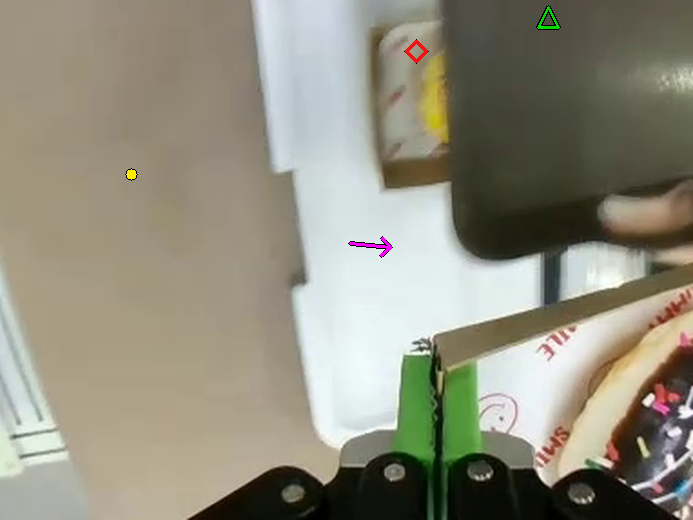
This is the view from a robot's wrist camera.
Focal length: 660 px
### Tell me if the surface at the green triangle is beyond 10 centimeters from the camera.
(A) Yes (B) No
A

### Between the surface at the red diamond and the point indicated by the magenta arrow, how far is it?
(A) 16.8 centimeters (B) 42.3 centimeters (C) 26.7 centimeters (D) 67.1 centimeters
A

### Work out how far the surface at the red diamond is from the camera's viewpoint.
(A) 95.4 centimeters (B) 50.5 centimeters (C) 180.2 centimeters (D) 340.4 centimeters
B

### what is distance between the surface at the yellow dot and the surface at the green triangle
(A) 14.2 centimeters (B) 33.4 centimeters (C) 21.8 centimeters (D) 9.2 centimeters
B

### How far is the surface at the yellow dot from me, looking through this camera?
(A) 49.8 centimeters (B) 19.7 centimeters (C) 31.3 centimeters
A

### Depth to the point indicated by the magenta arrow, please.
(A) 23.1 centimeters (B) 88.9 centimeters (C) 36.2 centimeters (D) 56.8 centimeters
D

